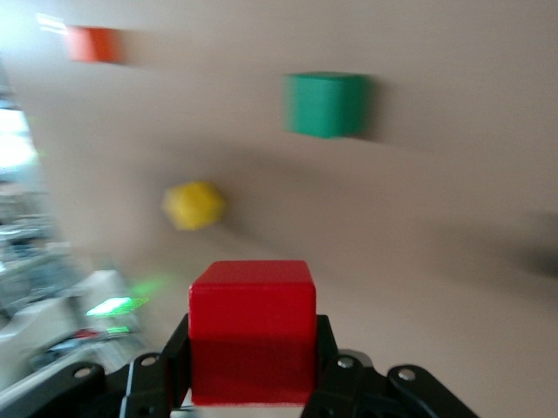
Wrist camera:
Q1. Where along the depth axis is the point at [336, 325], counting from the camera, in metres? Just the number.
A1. 0.417

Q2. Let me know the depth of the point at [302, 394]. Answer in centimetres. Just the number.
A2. 12.8

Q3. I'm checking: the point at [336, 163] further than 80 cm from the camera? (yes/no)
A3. no

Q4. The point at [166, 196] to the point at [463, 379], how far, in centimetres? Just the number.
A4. 51.2

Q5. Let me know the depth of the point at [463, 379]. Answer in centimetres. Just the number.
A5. 32.2

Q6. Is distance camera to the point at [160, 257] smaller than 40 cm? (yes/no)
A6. no

